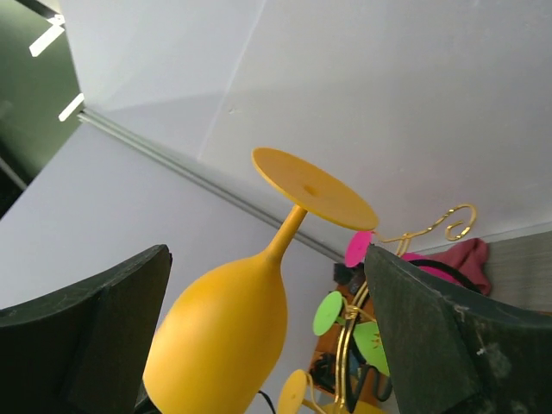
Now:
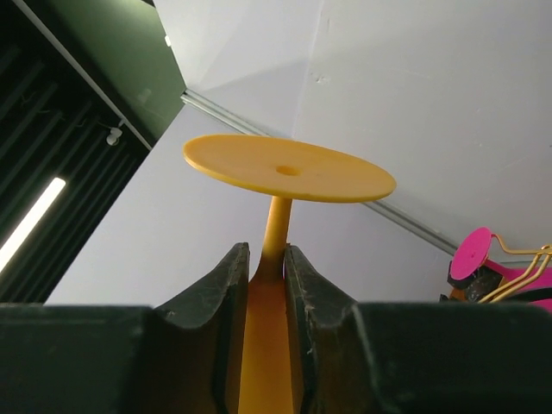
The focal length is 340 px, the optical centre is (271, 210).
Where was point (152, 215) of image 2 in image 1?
[45, 238]
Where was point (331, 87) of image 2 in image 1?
[242, 118]
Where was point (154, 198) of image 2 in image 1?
[48, 220]
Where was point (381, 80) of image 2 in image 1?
[286, 116]
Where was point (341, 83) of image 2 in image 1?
[252, 115]
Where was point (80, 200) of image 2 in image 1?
out of view
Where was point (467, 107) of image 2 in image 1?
[348, 140]
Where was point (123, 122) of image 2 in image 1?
out of view
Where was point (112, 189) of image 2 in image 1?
out of view
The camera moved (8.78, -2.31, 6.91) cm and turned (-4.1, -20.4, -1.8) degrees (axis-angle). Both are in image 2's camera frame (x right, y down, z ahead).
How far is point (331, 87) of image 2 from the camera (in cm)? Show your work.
In image 1: (242, 118)
Lens distortion: small
With the camera's turn undone = (242, 118) rotated by (4.1, 20.4, 1.8) degrees = (370, 88)
Shift in x = 370 − 331 = 39 px
Pixels from centre = 370 − 271 = 99 px
Depth = (focal length × move right − pixels from centre × move ahead) / shift = (340 × 8.78 − 99 × 6.91) / 39 = (2985.2 − 684.09) / 39 = 2301.11 / 39 = 59.0 cm
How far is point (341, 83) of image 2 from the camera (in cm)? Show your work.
In image 1: (252, 115)
Lens distortion: small
With the camera's turn undone = (252, 115) rotated by (4.1, 20.4, 1.8) degrees = (381, 84)
Shift in x = 381 − 341 = 40 px
Pixels from centre = 381 − 271 = 110 px
Depth = (focal length × move right − pixels from centre × move ahead) / shift = (340 × 8.78 − 110 × 6.91) / 40 = (2985.2 − 760.1) / 40 = 2225.1 / 40 = 55.6 cm
